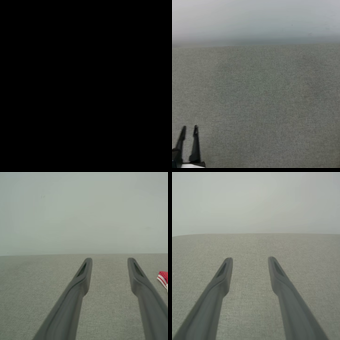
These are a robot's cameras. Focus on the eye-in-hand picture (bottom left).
Along the camera's viewing axis, the spot at pixel x=90, y=236 is 659 millimetres out.
Along the camera's viewing axis, the spot at pixel x=165, y=179 is 430 millimetres out.
Along the camera's viewing axis, the spot at pixel x=37, y=186 is 632 millimetres out.
Along the camera's viewing axis, the spot at pixel x=128, y=197 is 512 millimetres out.
